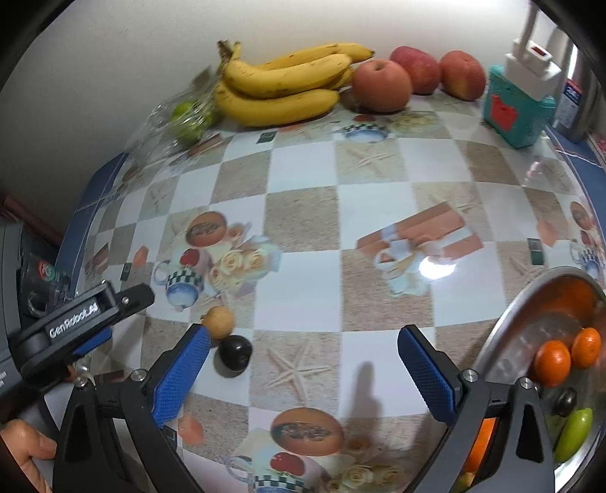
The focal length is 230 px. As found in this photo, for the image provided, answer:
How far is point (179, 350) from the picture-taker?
0.08 metres

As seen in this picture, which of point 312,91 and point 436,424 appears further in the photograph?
point 312,91

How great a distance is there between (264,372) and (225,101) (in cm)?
31.6

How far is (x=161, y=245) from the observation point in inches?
9.14

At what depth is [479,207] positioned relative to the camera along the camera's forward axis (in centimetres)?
15.6

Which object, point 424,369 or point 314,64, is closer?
point 424,369

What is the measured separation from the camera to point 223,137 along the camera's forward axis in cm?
28.1

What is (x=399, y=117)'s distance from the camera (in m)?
0.22

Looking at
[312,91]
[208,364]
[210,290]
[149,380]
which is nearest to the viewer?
[149,380]

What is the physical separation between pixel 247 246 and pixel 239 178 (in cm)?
8.5

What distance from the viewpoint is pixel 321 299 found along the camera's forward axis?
0.547 ft

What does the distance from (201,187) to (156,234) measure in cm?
8.0

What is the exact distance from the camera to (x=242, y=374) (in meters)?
0.16

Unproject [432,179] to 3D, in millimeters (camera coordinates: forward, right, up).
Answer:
(177, 118, 73)

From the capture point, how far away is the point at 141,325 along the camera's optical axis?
0.20 metres

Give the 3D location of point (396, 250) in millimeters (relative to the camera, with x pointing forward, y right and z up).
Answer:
(165, 71, 8)

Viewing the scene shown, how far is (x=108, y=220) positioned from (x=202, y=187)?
0.22 meters

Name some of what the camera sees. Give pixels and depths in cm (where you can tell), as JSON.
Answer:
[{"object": "metal bowl", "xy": [503, 326]}, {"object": "small tan round fruit", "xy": [219, 322], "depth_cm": 15.7}, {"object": "teal box", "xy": [519, 110]}, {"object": "dark plum", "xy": [233, 356], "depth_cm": 14.6}, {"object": "green fruit", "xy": [573, 436]}]
